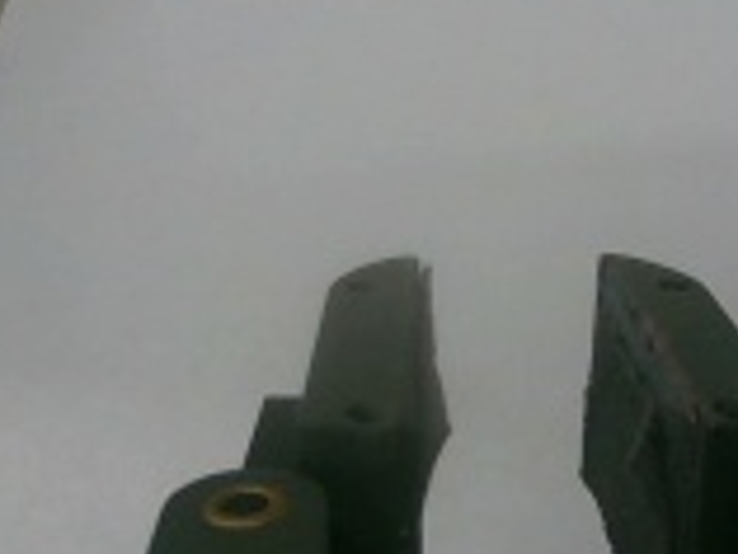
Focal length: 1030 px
Is the spot at pixel (354, 307) less than 200mm out from the lens? -> Yes.
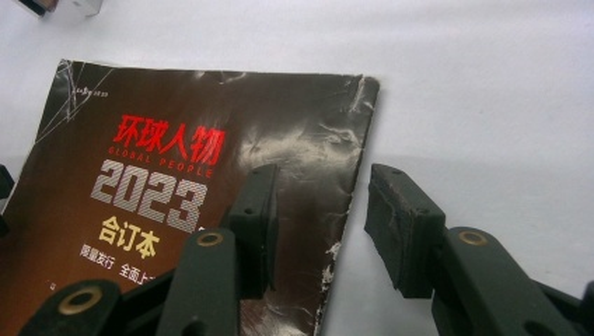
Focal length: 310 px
Is the spot at pixel (317, 160) less than 50mm out from the lens? -> No.
